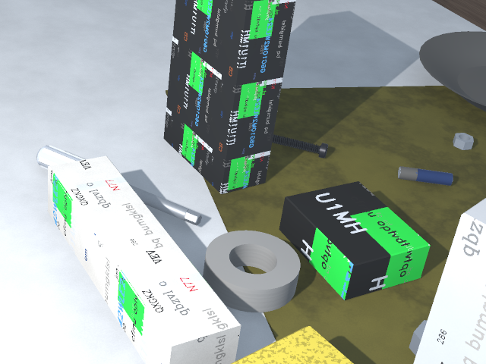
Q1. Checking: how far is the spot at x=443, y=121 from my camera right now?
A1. 81.1 centimetres from the camera.

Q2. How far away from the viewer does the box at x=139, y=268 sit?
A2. The camera is 51.2 centimetres from the box at x=139, y=268.

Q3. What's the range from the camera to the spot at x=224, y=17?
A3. Roughly 60.1 centimetres from the viewpoint.

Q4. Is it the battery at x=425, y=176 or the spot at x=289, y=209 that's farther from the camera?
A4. Looks like the battery at x=425, y=176.

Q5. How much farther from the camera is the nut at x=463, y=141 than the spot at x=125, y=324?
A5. 24.7 centimetres behind.

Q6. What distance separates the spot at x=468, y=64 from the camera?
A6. The depth is 92.1 centimetres.

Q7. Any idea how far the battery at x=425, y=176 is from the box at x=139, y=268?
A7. Close to 29.3 centimetres.

